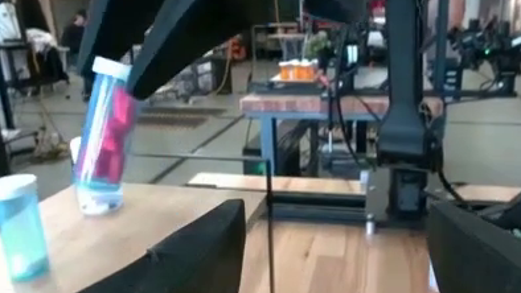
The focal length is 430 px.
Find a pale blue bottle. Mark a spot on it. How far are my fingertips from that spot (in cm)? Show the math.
Where the fingertips would meet: at (345, 222), depth ≈ 11.0 cm
Pale blue bottle: at (16, 223), depth ≈ 26.2 cm
Forward = object depth − fingertip depth = 26.2 − 11.0 = 15.2 cm
Right of the fingertips ≈ -18.9 cm
Down from the fingertips ≈ 2.8 cm
Distance = √(forward² + right² + down²) = √(15.2² + (-18.9)² + 2.8²) = 24.4 cm
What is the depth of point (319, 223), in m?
0.656
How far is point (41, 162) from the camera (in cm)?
351.0
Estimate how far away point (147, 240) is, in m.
0.312
